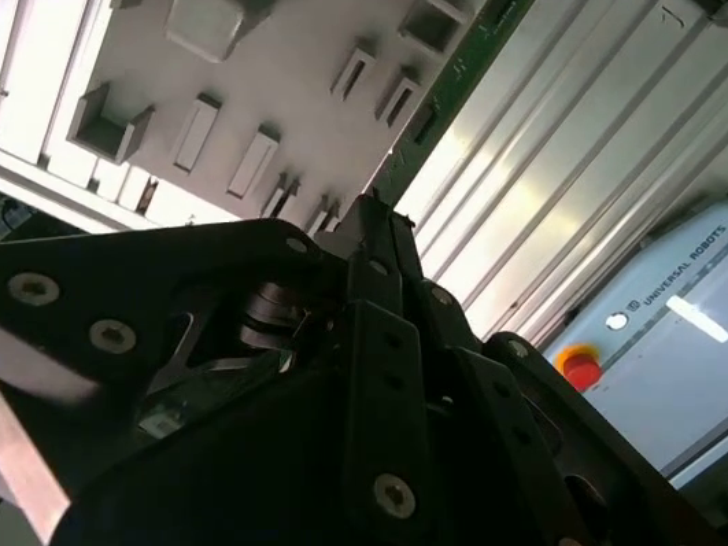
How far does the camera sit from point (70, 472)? ~6.4 cm
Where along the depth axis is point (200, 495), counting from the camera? ~6.2 cm
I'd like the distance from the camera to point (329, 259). ~12.3 cm
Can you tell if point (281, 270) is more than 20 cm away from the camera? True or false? false
